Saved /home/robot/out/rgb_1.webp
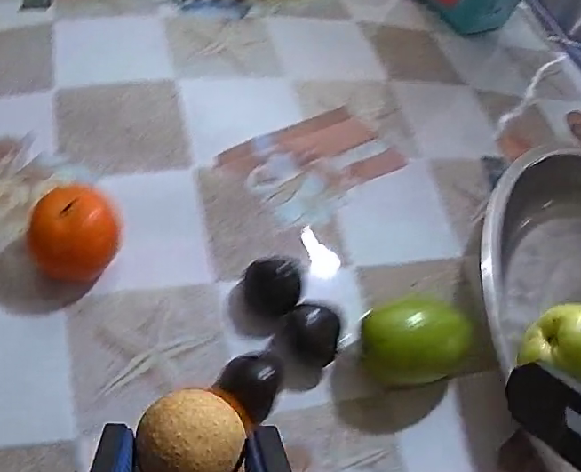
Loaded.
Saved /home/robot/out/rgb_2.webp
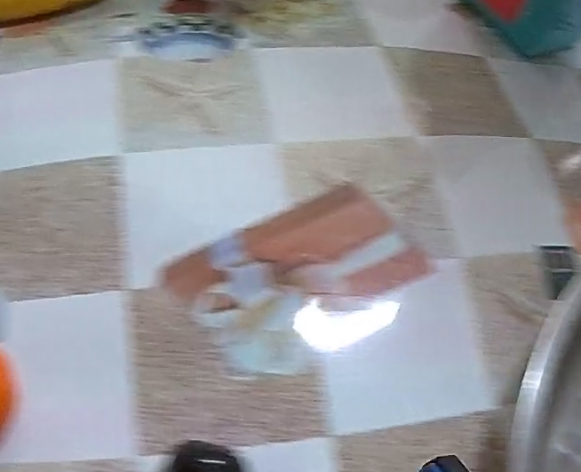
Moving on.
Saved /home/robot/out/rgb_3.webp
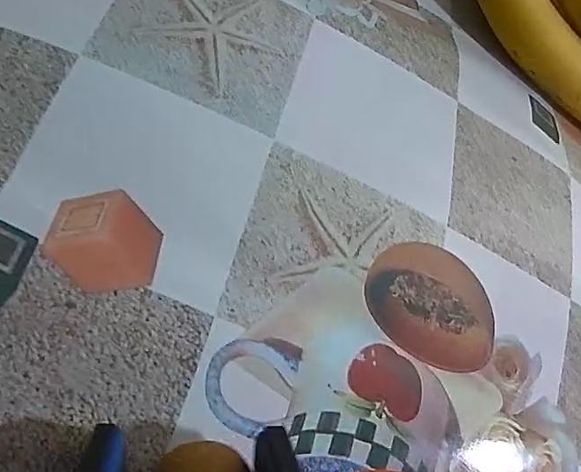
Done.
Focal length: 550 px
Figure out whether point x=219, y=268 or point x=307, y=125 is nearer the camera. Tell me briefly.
The closer one is point x=219, y=268.
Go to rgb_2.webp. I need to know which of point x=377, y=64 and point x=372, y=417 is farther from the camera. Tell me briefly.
Point x=377, y=64 is farther.
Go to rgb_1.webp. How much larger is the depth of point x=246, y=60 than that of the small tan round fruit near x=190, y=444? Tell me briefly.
Around 20.6 cm, I think.
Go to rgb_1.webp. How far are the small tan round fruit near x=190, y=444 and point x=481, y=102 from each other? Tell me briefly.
It comes to 32.1 cm.
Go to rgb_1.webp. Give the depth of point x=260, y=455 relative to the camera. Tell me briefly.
10.5 cm or so.
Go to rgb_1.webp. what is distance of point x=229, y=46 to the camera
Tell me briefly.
Point x=229, y=46 sits about 31.8 cm away.
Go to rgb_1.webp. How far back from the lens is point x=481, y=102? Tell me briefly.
It's about 35.4 cm away.
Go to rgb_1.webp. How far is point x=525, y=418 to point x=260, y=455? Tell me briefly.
I get 7.8 cm.
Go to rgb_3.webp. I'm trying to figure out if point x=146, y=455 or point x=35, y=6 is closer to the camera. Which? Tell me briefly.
Point x=146, y=455 is nearer.
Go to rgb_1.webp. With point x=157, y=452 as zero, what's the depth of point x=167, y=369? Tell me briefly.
By about 10.6 cm.
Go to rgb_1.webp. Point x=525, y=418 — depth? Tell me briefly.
I'd say 13.5 cm.
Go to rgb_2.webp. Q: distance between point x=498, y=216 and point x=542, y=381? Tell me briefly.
About 8.8 cm, straight-line.
